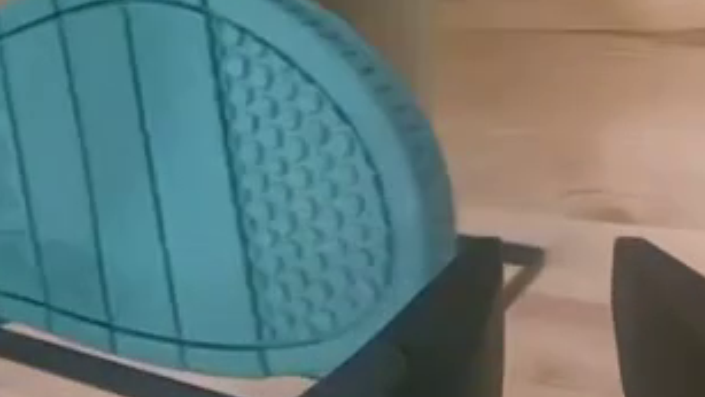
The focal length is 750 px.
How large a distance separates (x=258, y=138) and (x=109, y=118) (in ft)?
0.151

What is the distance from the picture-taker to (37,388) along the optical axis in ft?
2.059

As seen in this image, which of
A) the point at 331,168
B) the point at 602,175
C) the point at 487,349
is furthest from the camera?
the point at 602,175

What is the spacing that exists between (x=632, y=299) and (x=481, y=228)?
1.010 feet

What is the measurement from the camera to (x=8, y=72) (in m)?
0.221

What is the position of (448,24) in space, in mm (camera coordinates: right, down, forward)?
(50, -89, 375)

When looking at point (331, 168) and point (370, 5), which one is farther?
point (370, 5)

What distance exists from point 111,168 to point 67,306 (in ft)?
0.152

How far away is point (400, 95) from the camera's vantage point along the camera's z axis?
0.170 m

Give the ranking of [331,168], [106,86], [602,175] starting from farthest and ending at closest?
[602,175], [106,86], [331,168]

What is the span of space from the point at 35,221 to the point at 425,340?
182 mm

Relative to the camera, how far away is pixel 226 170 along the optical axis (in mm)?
184

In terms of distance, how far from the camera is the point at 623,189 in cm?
34.7

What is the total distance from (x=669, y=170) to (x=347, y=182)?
0.724ft

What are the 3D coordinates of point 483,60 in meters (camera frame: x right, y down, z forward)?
(0.067, -0.070, 0.371)

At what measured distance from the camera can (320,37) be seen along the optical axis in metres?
0.168

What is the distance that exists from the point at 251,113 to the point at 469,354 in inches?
4.66

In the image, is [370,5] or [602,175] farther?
[602,175]

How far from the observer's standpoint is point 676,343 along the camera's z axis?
7.5 centimetres

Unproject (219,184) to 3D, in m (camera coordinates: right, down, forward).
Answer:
(-0.030, -0.004, 0.186)

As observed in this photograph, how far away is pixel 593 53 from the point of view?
33.9 centimetres

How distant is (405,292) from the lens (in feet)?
0.565

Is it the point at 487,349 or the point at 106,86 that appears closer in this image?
the point at 487,349
